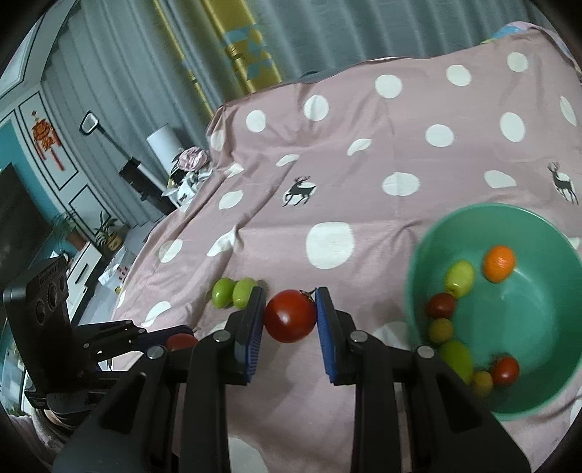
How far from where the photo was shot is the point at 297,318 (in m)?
0.11

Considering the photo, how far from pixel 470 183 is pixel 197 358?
42.8cm

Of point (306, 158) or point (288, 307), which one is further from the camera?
point (306, 158)

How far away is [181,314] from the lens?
28.3cm

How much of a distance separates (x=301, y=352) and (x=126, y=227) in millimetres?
2576

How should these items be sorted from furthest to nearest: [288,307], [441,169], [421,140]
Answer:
[421,140]
[441,169]
[288,307]

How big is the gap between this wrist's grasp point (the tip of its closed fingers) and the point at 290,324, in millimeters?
24

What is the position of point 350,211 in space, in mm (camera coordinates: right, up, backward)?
(93, 41, -352)

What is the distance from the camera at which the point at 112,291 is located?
854mm

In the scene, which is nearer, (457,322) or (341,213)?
(457,322)

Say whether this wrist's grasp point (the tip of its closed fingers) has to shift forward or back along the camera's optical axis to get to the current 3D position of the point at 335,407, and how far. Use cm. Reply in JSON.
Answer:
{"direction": "forward", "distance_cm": 3.0}

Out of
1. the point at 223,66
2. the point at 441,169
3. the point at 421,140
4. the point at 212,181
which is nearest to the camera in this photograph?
the point at 441,169

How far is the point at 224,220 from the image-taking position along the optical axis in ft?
1.57

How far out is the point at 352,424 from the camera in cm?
13.7

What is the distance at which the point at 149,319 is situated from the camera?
1.087 feet

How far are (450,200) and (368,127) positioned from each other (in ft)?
0.98

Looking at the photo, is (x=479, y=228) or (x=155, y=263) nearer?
(x=479, y=228)

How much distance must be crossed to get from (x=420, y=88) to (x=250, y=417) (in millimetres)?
694

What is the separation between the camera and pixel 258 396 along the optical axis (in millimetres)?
195

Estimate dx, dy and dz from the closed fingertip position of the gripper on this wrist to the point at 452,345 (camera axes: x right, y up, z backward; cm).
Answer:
(13.6, -5.6, -0.8)

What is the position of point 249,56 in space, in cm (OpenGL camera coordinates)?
(-19.5, 82.3, -75.9)

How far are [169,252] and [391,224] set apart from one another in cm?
46.8

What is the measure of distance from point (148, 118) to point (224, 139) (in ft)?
3.13

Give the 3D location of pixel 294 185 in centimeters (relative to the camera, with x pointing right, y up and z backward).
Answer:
(0.4, 11.3, -47.5)

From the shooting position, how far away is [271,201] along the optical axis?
1.485 ft

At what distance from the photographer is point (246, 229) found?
0.38 meters

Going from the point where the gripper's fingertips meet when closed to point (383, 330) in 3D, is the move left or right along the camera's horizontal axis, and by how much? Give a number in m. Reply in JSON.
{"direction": "right", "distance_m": 0.085}
